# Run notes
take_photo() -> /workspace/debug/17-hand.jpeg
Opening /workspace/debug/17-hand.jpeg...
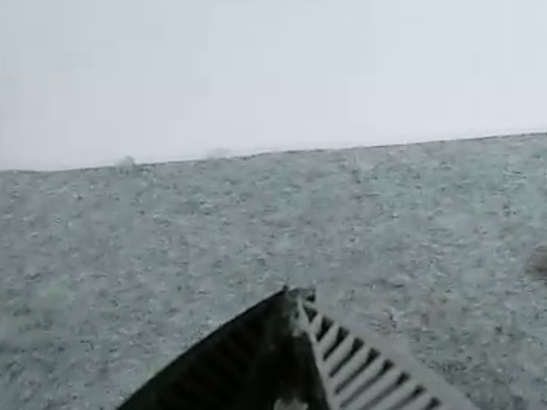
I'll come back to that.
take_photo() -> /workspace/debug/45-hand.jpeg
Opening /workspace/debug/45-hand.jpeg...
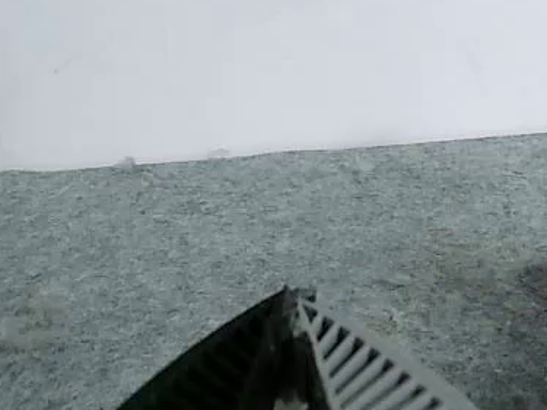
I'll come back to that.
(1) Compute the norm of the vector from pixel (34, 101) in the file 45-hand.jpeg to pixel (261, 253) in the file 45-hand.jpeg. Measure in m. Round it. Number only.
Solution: 0.19
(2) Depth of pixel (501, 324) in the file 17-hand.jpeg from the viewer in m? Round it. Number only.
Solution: 0.31
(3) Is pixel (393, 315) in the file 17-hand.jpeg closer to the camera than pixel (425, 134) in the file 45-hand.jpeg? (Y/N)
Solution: Y
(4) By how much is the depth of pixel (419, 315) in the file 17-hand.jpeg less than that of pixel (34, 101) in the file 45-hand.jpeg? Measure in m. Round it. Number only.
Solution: 0.12
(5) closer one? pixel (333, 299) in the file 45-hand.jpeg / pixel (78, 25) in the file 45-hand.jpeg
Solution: pixel (333, 299) in the file 45-hand.jpeg
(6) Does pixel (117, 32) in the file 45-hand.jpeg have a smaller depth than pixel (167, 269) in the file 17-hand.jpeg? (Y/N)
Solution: N
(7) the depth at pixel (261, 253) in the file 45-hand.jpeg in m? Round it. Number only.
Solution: 0.37
